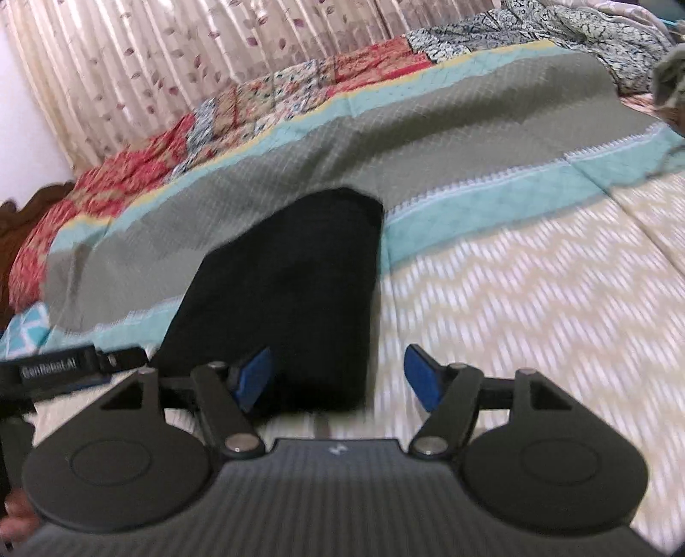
* **excess range of the pale pleated curtain at (171, 56) relative to the cream bedspread at (535, 300):** 73 centimeters
* **the point at (335, 88) or the point at (101, 118) farther away:** The point at (101, 118)
* **camera-to-point at (239, 9) distance:** 83 centimeters
* **the point at (602, 283) camera distance:** 17 centimeters
* **more remote of the point at (603, 273) and the point at (280, 84):** The point at (280, 84)
* **the point at (448, 294) depth estimate:** 24 centimeters
* **Euclidean distance the pale pleated curtain at (171, 56) to the cream bedspread at (535, 300):** 139 centimeters
